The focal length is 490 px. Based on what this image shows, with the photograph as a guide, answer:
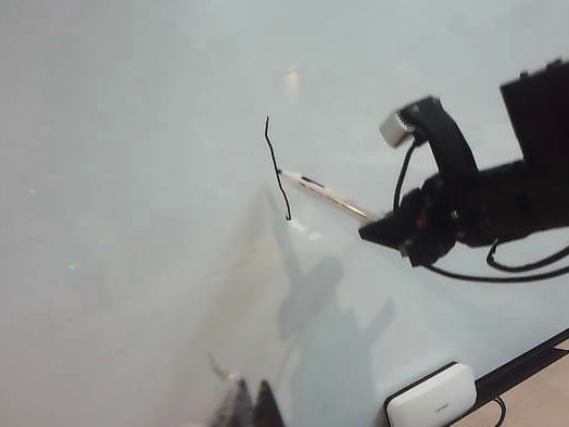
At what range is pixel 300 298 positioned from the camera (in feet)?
1.873

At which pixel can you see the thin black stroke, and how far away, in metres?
[276,170], 0.538 metres

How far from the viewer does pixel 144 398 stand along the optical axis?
521mm

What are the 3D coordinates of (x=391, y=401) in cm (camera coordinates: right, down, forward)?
(13.6, 23.8, 62.9)

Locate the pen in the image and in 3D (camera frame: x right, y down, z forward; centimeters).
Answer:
(324, 192), at (4.5, -2.4, 56.0)

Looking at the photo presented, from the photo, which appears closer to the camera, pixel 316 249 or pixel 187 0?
pixel 187 0

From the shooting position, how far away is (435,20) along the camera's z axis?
58.4 centimetres

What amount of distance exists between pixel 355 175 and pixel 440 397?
1.013 ft

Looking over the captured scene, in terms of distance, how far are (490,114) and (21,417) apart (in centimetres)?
62.8

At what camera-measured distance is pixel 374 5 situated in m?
0.551

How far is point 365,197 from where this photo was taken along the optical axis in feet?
1.916

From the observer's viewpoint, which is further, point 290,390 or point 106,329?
point 290,390

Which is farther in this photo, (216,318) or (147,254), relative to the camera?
(216,318)

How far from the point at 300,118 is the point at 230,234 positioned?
0.147m

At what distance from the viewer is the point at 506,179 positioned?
0.358 metres

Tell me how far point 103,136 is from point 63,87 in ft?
0.176

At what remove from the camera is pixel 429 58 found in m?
0.589

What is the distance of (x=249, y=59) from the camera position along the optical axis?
508mm

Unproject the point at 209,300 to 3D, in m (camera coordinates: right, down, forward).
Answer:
(-0.080, 0.093, 0.531)
